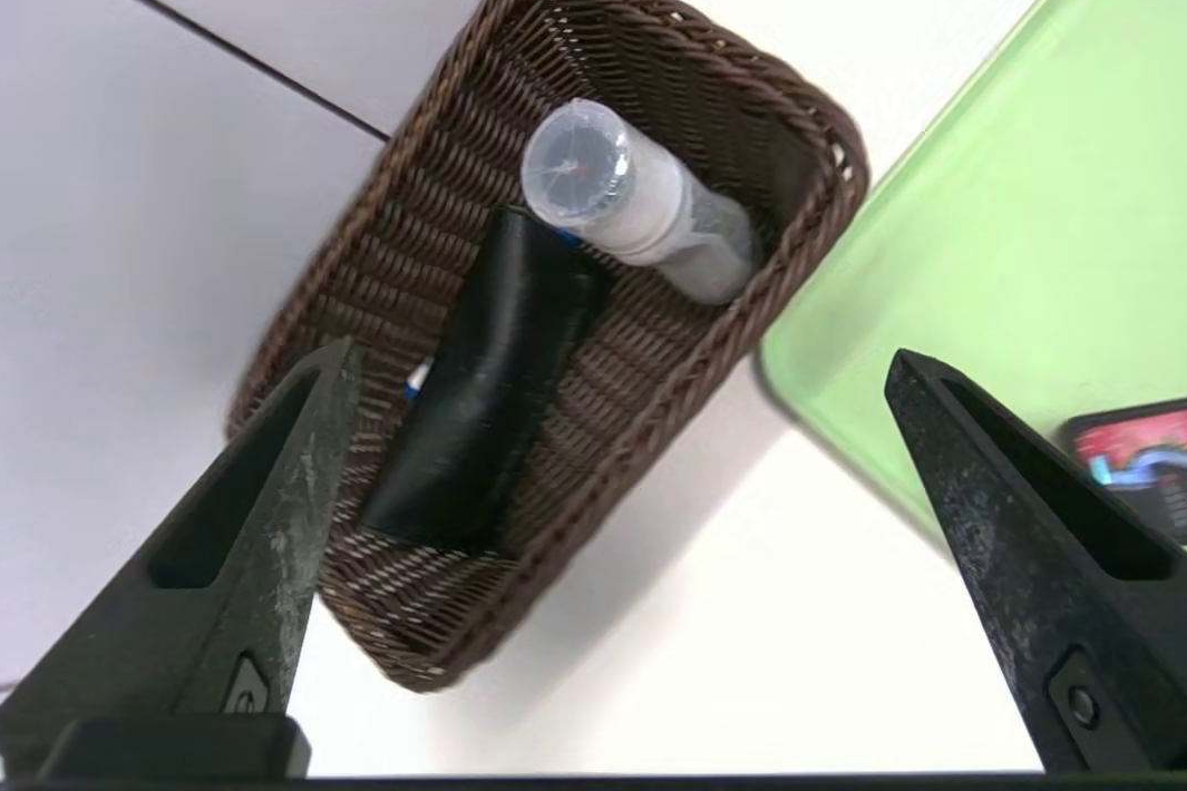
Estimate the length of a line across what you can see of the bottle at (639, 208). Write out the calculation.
Real size: about 3.9 cm
Edge pixels: (607, 253), (676, 157)
Size in pixels = sqrt((676 - 607)^2 + (253 - 157)^2) = 118 px
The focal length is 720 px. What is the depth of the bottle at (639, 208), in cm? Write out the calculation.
Distance from the camera = focal length * real size / size in pixels = 720 * 3.9 / 118 = 23.8 cm
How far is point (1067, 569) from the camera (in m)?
0.078
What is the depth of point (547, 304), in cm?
35.6
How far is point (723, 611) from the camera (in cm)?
34.8
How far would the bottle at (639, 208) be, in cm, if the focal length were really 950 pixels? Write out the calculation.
Distance from the camera = focal length * real size / size in pixels = 950 * 3.9 / 118 = 31.4 cm
